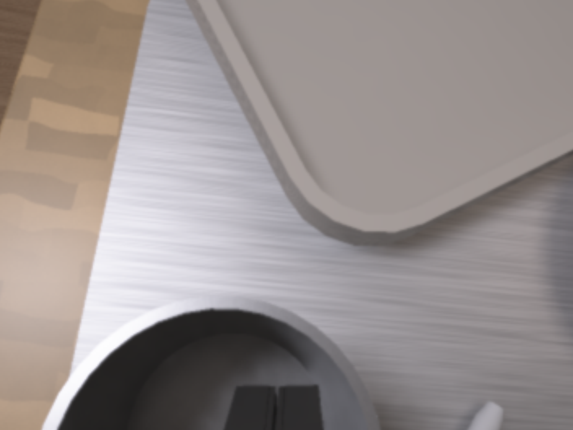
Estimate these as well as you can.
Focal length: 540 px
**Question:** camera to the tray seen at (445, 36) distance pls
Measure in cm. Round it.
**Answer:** 26 centimetres

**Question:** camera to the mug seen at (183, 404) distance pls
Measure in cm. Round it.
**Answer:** 20 centimetres

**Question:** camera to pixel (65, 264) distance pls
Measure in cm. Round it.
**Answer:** 22 centimetres

